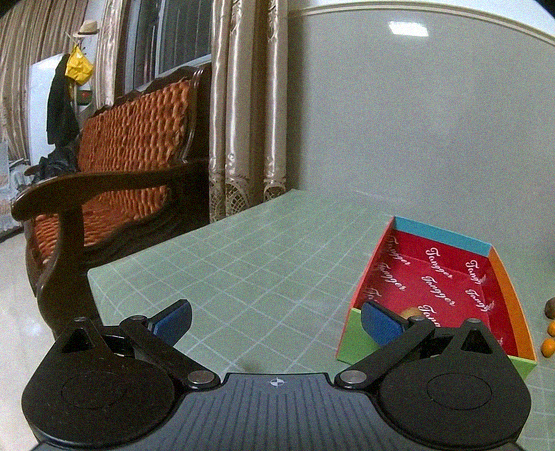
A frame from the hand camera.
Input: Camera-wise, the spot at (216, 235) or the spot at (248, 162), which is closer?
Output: The spot at (216, 235)
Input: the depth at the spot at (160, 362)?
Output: 6.5 cm
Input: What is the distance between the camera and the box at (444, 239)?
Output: 31.9 cm
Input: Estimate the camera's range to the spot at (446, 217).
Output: 51.5 cm
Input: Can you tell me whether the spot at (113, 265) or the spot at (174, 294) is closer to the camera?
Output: The spot at (174, 294)
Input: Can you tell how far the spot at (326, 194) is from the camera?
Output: 69.7 cm
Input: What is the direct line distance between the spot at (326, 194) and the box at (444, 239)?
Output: 41.3 cm
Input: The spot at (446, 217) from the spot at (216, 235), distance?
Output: 50.9 cm
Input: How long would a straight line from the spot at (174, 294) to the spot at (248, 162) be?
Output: 47.1 cm
